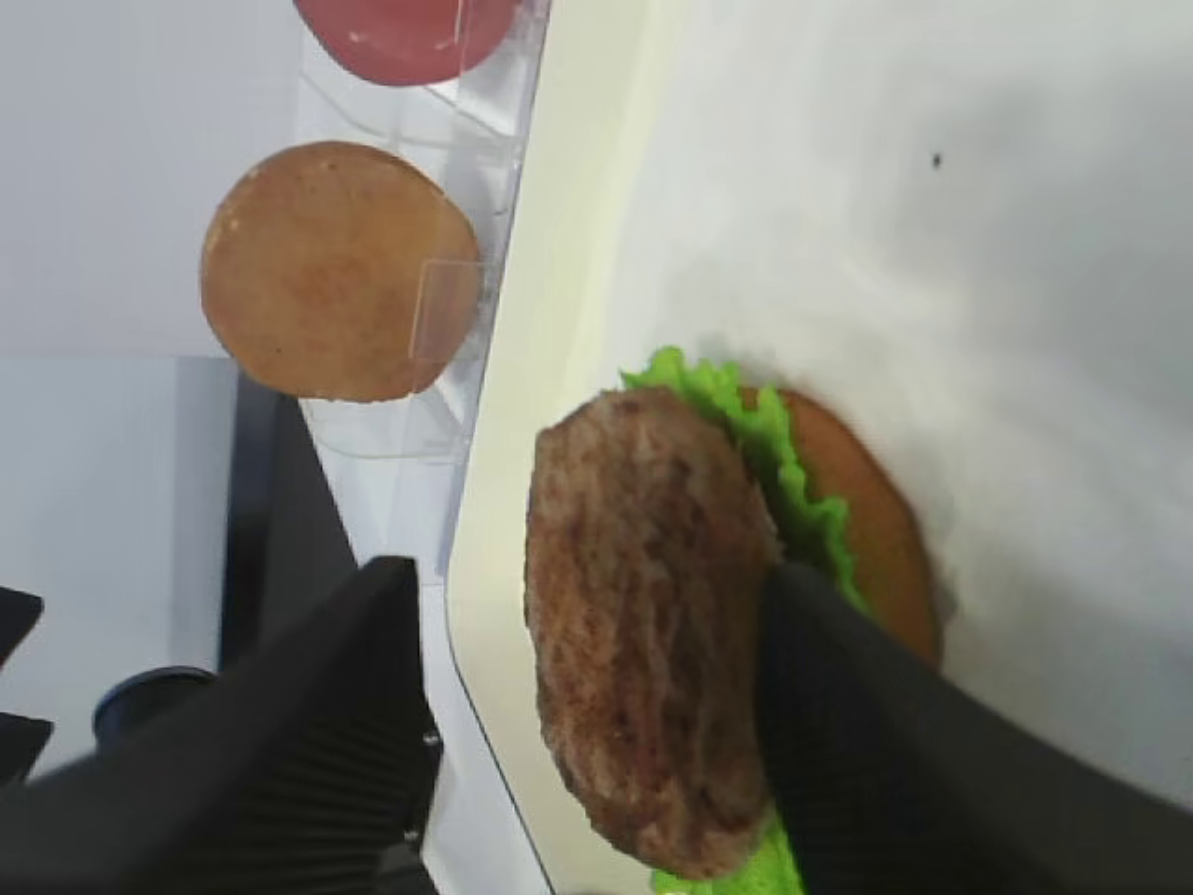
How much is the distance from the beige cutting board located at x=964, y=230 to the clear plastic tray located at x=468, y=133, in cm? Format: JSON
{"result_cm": 23.9}
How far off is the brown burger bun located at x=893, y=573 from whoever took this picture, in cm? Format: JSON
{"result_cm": 15.6}
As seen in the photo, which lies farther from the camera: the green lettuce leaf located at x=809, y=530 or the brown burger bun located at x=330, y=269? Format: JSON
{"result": "brown burger bun"}
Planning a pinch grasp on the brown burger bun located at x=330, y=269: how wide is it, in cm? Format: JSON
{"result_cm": 9.3}
